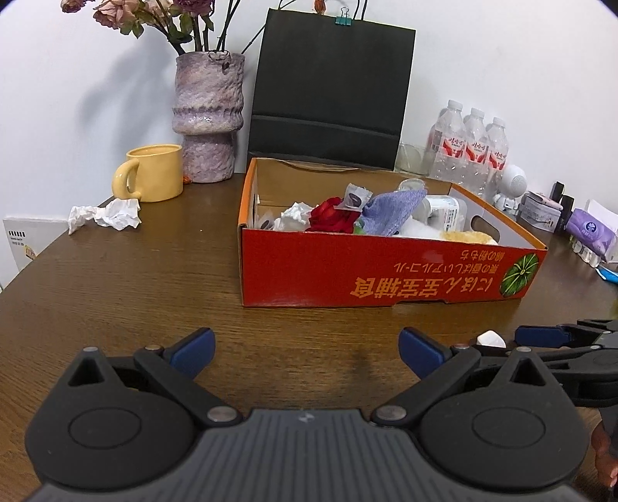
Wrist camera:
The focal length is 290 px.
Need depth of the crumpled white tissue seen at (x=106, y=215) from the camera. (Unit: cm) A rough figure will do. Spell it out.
thirty-one centimetres
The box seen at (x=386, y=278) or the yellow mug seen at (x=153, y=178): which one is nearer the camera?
the box
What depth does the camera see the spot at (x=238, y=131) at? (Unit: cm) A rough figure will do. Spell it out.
fifty-two centimetres
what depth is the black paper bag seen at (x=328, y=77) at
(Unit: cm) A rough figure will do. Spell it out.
forty centimetres
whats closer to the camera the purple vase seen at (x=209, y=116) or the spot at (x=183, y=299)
the spot at (x=183, y=299)
